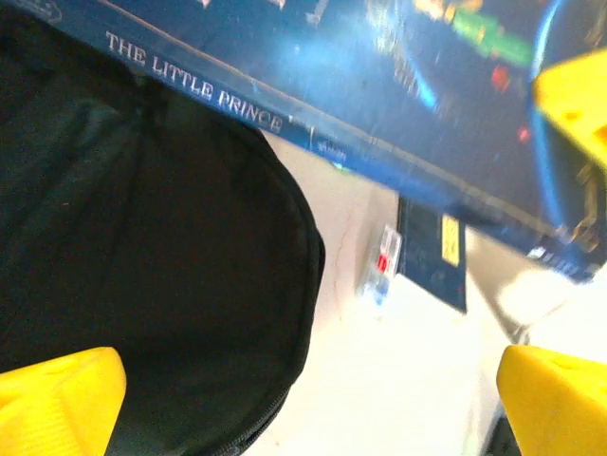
what depth is the surface at (72, 305) at
A rough figure will do.
The depth is 9 in.
what depth is the surface at (348, 397) at
A rough figure will do.
The depth is 14 in.
what depth is the surface at (191, 312) at
A rough figure will do.
The depth is 10 in.
